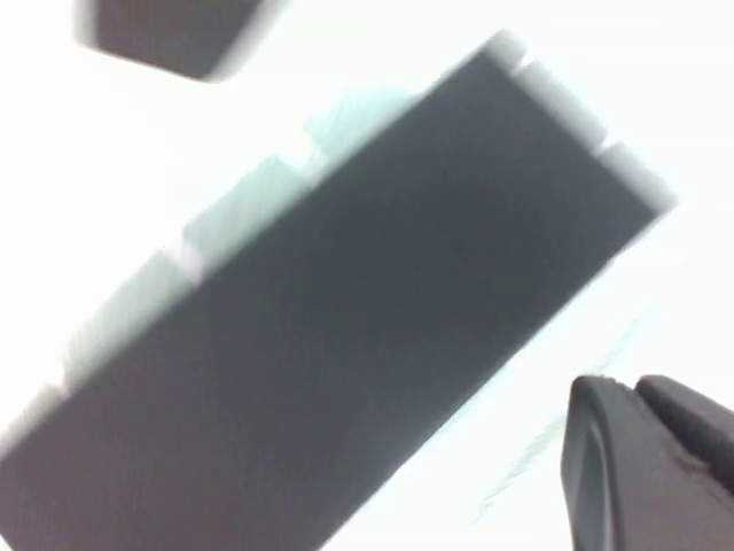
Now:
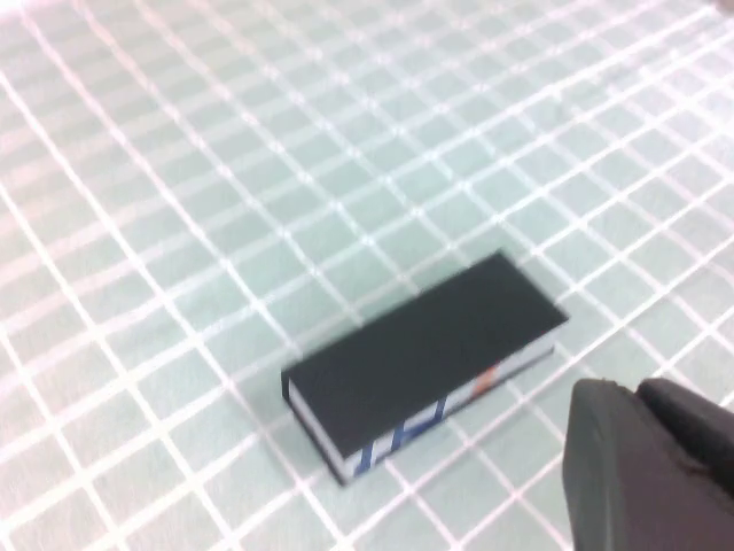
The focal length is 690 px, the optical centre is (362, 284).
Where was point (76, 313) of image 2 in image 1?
out of view
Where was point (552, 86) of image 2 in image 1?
out of view
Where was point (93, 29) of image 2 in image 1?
out of view
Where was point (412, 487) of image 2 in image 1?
out of view
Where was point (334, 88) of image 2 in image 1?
out of view
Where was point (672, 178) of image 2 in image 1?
out of view
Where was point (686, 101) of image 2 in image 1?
out of view
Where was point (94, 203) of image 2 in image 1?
out of view
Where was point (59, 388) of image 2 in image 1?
out of view
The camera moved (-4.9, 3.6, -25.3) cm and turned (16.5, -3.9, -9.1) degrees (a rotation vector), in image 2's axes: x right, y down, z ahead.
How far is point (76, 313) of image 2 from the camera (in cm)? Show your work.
Same point in image 1: out of view, so can't triangulate
Depth by eye ≈ 43.2 cm
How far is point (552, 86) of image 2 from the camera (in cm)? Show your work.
Same point in image 1: out of view, so can't triangulate
Depth by eye ≈ 58.2 cm
